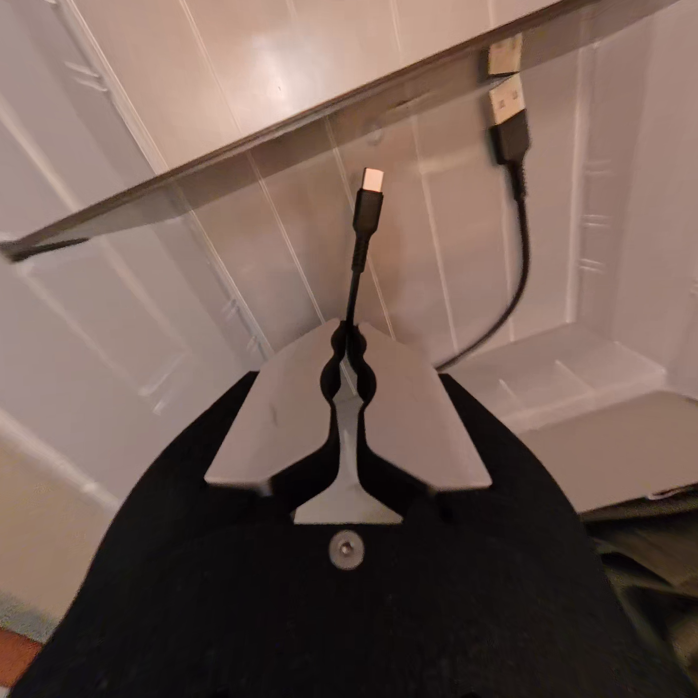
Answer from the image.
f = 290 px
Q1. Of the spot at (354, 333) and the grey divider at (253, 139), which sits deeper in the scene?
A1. spot at (354, 333)

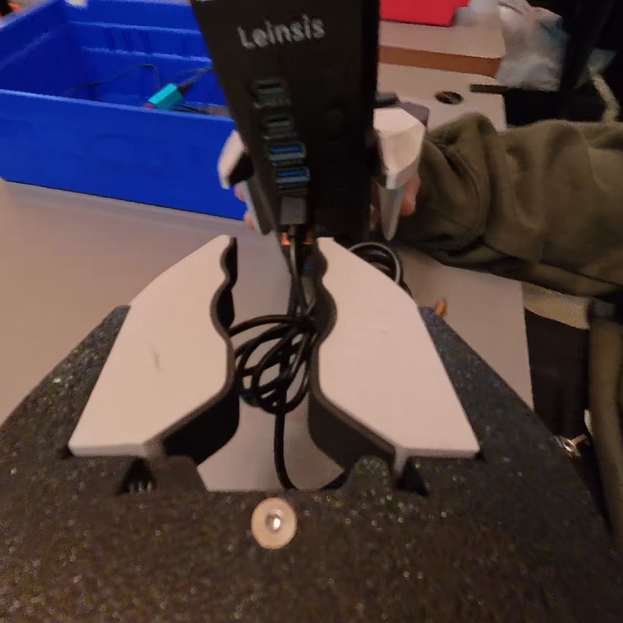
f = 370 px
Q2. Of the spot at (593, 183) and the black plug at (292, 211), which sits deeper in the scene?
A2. spot at (593, 183)

